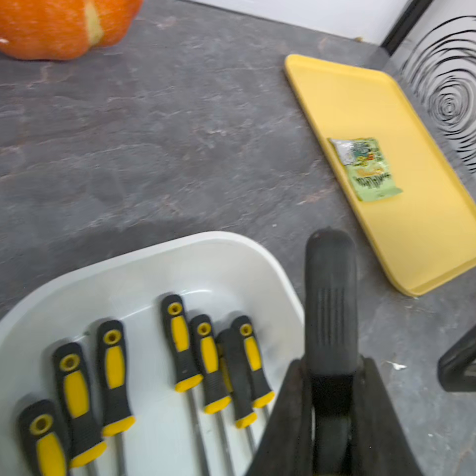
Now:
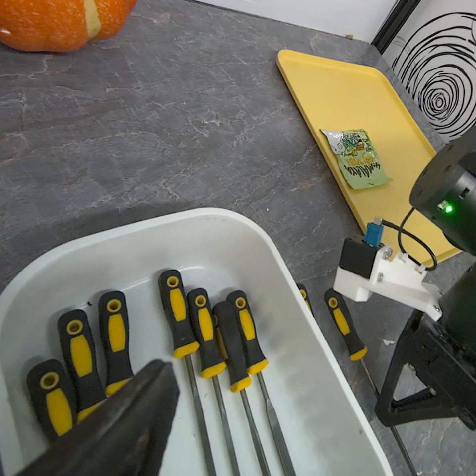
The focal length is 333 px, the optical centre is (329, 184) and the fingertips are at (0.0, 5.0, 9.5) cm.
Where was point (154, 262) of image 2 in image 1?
[155, 287]
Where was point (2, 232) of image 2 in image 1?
out of view
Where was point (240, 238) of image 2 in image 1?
[246, 261]
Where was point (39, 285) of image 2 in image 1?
[30, 323]
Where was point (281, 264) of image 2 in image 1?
[288, 289]
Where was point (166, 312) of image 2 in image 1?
[168, 341]
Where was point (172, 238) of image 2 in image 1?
[174, 263]
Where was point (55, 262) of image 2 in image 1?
[47, 298]
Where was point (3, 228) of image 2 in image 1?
out of view
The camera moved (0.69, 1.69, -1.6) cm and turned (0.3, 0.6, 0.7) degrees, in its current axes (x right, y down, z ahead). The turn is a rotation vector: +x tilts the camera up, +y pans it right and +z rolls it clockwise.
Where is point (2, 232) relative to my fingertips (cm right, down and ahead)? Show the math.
Match in image 1: out of view, so can't triangulate
Estimated depth ≈ 23.1 cm
Right of the camera ≈ -22.8 cm
Down from the camera ≈ 3.1 cm
Offset = (right, down, depth) − fingertips = (-22.8, 3.1, 23.1) − (0.0, 5.0, 9.5) = (-22.8, -1.9, 13.6) cm
Between the fingers? no
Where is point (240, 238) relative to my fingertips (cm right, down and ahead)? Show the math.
Match in image 1: (246, 261)
Lens distortion: small
Corrected for the turn = (246, 261) rotated by (-0.3, -0.6, -0.7) degrees = (243, 264)
Shift in y = 264 − 238 = 26 px
Pixels from centre = 264 − 184 = 80 px
Depth = (focal length × move down − pixels from centre × move ahead) ÷ shift = (333 × 1.69 − 80 × (-1.6)) ÷ 26 = (562.77 − (-128)) ÷ 26 = 690.77 ÷ 26 = 26.6 cm
Right of the camera ≈ -7.1 cm
Down from the camera ≈ 4.0 cm
Offset = (right, down, depth) − fingertips = (-7.1, 4.0, 26.6) − (0.0, 5.0, 9.5) = (-7.1, -1.0, 17.1) cm
Between the fingers? no
